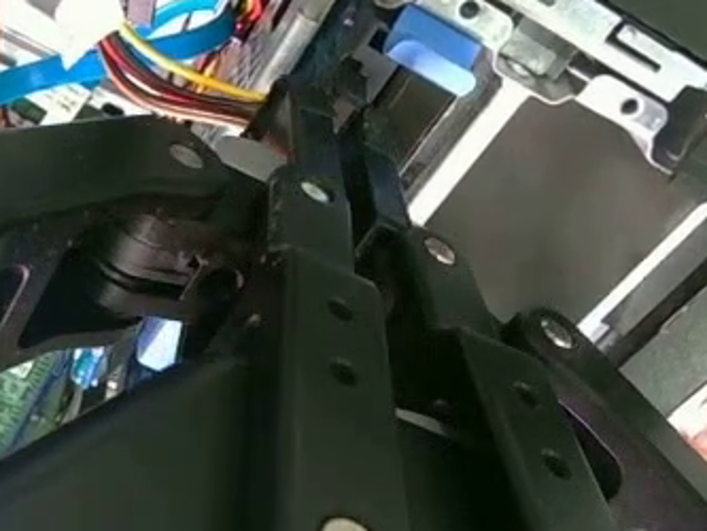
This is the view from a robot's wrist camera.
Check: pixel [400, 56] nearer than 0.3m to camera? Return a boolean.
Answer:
true
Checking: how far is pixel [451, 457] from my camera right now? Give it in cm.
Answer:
9.2cm from the camera.
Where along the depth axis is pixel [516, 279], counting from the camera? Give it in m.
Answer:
About 0.236m.
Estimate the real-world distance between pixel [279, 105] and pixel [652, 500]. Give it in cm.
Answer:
I'd say 8.3cm.
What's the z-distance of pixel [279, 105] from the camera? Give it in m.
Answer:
The camera is 0.145m from pixel [279, 105].
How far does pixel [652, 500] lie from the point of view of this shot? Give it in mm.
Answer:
107mm from the camera.
